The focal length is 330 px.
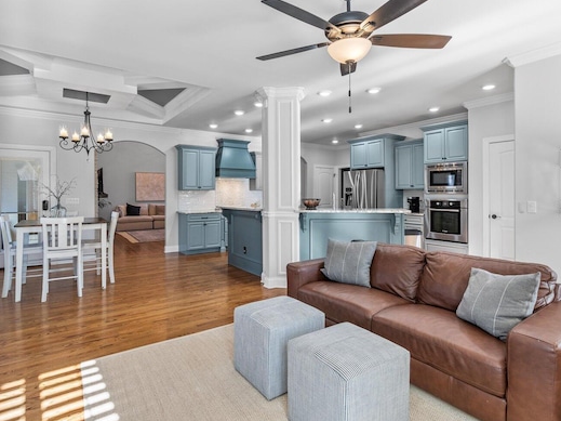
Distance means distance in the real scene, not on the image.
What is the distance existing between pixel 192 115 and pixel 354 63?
13.6ft

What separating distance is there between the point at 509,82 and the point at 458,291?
328cm

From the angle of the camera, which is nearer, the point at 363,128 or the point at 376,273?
the point at 376,273

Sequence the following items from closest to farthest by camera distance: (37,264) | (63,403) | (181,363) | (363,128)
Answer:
(63,403) < (181,363) < (37,264) < (363,128)

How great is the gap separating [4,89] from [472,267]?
642 cm

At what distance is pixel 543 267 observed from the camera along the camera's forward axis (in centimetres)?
195

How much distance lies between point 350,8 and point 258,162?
5984 mm

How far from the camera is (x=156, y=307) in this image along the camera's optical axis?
3.68m

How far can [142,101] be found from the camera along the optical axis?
231 inches

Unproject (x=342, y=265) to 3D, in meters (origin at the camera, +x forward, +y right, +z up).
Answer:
(2.90, 0.55, -0.48)

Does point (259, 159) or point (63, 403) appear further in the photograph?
point (259, 159)

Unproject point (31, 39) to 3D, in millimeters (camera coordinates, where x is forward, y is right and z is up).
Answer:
(3084, -2259, 1559)

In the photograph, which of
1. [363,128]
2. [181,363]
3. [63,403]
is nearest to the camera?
[63,403]

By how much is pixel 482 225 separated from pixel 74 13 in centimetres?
547

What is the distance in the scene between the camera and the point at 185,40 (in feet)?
10.2

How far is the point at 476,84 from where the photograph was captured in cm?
413

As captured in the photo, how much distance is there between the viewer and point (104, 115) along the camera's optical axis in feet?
20.3

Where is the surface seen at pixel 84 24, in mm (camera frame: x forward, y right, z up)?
(2797, -1624, 1551)

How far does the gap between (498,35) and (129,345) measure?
13.6 feet

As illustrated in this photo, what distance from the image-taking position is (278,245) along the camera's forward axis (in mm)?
4490

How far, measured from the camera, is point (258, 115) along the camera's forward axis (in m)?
5.90

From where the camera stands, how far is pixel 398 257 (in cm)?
268

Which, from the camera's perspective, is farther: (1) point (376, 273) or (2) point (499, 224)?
(2) point (499, 224)
